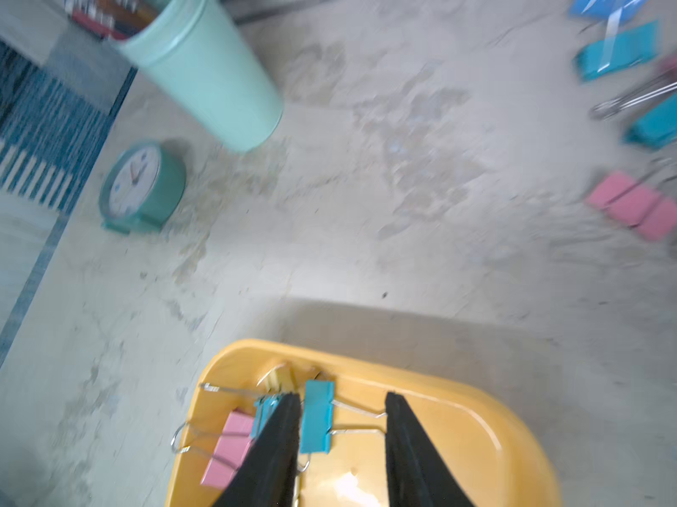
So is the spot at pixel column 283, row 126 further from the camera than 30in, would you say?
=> nope
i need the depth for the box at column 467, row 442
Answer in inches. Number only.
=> 8.3
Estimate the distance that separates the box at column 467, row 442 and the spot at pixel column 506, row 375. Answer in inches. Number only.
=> 2.2
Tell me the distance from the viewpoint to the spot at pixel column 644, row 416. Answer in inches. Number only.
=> 7.2
